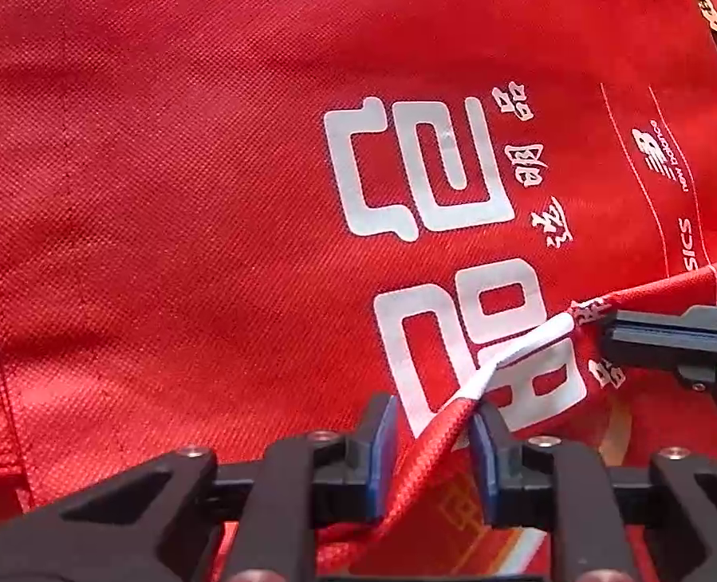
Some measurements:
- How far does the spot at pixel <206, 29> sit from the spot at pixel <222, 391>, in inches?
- 4 in or so.
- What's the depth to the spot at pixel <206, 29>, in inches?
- It's roughly 7 in from the lens.
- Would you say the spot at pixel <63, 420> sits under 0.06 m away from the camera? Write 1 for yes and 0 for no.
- 0
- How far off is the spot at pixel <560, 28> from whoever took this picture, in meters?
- About 0.25 m.
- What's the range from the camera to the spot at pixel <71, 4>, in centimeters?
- The camera is 16 cm from the spot at pixel <71, 4>.
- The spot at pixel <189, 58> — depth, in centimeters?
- 17 cm, roughly.
